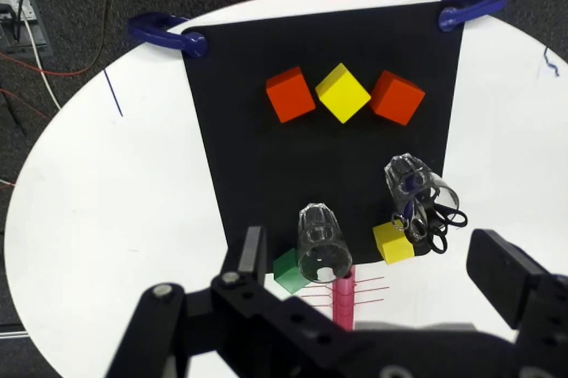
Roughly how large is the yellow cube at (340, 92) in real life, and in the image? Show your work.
True span ≈ 6.1 cm
Edge pixels: (326, 76), (357, 110)
Span in the image = sqrt((357 - 326)^2 + (110 - 76)^2) = 46 px
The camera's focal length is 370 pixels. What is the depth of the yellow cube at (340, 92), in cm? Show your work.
Distance = focal length * true span / span in the image = 370 * 6.1 / 46 = 49.1 cm
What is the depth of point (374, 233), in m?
0.646
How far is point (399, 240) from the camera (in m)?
0.609
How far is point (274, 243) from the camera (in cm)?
66.1
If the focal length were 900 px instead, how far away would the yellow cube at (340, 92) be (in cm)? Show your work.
Distance = focal length * true span / span in the image = 900 * 6.1 / 46 = 119.3 cm
